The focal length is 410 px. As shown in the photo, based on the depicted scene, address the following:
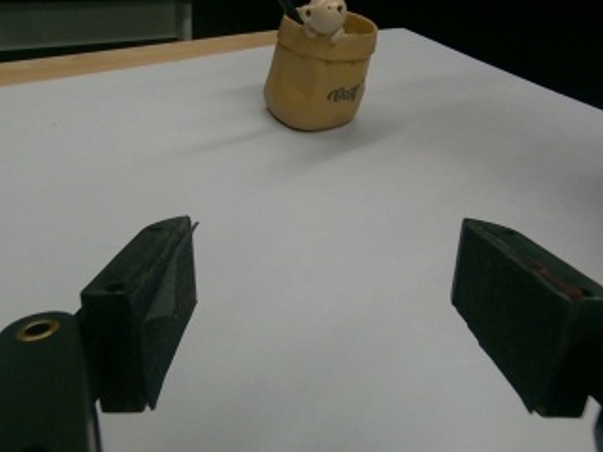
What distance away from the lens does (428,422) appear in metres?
0.172

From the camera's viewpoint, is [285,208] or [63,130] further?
[63,130]

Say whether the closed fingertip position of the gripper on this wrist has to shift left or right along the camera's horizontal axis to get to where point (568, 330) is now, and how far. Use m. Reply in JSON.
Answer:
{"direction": "right", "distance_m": 0.039}

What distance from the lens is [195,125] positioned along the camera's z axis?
32.2 cm

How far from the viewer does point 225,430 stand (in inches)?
6.07

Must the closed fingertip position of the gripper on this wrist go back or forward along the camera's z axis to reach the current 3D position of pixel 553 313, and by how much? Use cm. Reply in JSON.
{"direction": "back", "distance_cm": 4.3}

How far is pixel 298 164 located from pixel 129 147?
0.399 ft

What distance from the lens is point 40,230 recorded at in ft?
0.696

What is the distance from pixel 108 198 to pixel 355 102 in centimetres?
21.1

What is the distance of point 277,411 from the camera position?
0.163 meters

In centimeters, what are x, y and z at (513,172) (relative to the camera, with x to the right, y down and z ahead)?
(17.7, -4.5, 34.9)

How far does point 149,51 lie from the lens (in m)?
0.466

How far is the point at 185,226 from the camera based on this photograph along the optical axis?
93mm

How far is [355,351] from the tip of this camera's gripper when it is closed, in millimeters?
95

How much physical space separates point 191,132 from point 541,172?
0.974 ft

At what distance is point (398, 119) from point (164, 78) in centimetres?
22.3

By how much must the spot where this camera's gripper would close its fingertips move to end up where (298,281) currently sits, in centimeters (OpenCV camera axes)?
(-0.7, 2.2, 10.4)

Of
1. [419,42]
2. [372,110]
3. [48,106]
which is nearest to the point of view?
[48,106]

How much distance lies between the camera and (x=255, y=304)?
20.1 cm

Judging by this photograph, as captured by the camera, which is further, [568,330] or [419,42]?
[419,42]

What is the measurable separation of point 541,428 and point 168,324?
176mm

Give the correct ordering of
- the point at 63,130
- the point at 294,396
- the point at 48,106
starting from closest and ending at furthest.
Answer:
the point at 294,396 → the point at 63,130 → the point at 48,106

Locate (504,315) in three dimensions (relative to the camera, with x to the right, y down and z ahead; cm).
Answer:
(4.1, 1.8, 8.4)

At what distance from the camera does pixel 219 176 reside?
277mm

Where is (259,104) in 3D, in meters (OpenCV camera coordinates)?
(-0.039, -0.110, 0.369)

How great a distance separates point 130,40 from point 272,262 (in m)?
1.656

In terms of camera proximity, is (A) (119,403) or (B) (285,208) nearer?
(A) (119,403)
